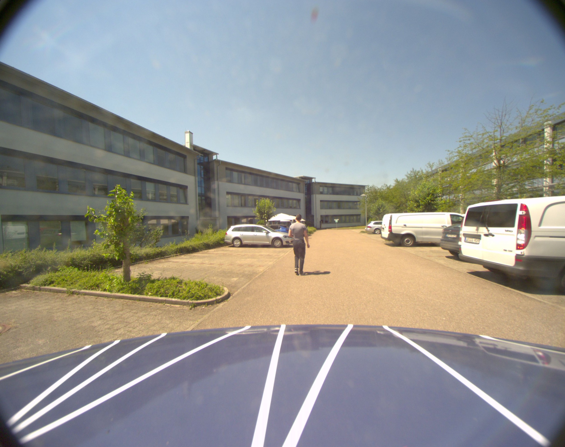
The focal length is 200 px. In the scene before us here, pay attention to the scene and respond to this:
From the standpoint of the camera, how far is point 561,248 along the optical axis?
3563mm

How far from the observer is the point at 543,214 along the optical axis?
3.70 m

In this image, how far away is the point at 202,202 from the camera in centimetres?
2426

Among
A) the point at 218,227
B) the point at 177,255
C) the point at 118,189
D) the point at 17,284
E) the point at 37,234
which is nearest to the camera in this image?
the point at 17,284

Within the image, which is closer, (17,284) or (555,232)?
(555,232)

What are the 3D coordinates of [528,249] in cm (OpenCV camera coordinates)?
(459, 44, 372)

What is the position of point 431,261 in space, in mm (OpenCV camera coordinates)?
(5819, 1394, 7820)

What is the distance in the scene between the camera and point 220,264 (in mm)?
8171

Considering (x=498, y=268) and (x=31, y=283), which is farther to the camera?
(x=31, y=283)

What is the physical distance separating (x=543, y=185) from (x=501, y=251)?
989 inches

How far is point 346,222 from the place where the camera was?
153 ft

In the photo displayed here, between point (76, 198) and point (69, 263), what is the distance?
935 centimetres

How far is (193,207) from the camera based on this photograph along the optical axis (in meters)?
21.8

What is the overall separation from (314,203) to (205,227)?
26.9 metres

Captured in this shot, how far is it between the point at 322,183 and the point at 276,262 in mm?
37230

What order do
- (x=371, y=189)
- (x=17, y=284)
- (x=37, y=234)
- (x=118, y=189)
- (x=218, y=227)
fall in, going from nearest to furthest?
(x=17, y=284) → (x=37, y=234) → (x=118, y=189) → (x=218, y=227) → (x=371, y=189)

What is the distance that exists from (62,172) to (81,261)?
9464 mm

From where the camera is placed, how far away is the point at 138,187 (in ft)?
59.4

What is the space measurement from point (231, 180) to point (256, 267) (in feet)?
70.8

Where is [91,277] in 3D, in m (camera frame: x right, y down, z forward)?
(-5.67, 1.54, 5.86)

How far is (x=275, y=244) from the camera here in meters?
12.2

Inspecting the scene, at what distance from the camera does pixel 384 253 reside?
979 cm
